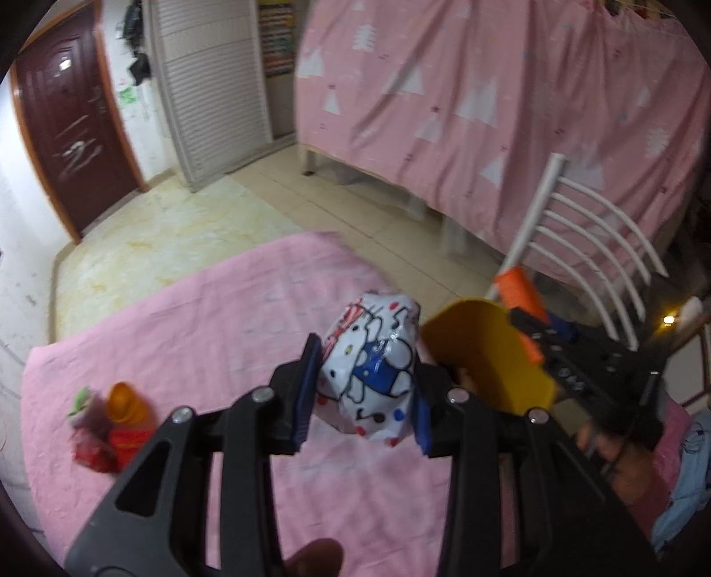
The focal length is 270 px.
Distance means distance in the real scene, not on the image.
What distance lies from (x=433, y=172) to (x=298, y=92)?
0.963 m

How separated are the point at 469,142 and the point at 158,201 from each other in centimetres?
215.0

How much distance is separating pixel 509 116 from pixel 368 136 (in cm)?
70.6

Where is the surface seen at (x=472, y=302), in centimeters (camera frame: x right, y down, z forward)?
(17.2, 3.4, 39.5)

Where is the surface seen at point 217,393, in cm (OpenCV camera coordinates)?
(-12.1, 9.6, 19.6)

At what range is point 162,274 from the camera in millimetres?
1230

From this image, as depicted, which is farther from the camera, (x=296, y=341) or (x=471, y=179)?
(x=471, y=179)

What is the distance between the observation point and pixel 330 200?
62.91 inches

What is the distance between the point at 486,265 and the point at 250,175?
66.54 inches

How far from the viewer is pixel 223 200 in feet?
5.316

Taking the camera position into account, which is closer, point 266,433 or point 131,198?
point 266,433

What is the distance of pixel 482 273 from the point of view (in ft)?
4.155

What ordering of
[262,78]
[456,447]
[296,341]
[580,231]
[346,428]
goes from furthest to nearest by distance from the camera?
[262,78], [580,231], [296,341], [346,428], [456,447]

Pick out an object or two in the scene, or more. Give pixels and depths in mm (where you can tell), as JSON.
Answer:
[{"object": "orange cup", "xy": [127, 400]}, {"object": "pink tabletop", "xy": [231, 320], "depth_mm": 241}, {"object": "crumpled cartoon-print wrapper", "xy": [371, 386], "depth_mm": 90}, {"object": "yellow bin", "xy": [489, 355], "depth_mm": 448}]

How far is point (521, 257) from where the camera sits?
0.468m

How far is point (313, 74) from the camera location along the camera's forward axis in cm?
119.6

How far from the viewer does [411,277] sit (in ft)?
4.097

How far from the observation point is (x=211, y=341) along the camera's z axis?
22.6 cm
